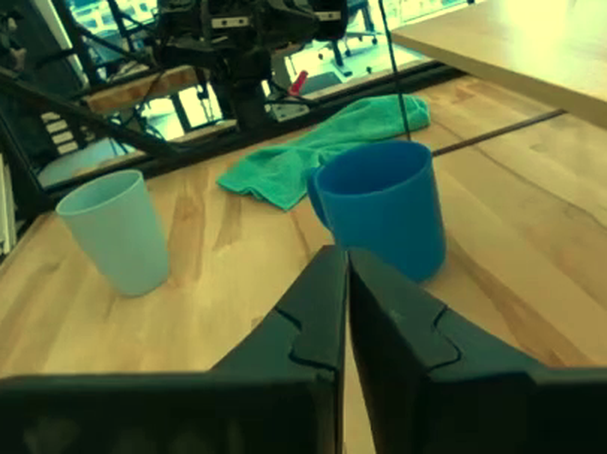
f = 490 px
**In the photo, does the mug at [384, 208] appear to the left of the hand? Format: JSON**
{"estimate": false}

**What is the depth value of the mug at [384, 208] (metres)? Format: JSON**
{"estimate_m": 0.320}

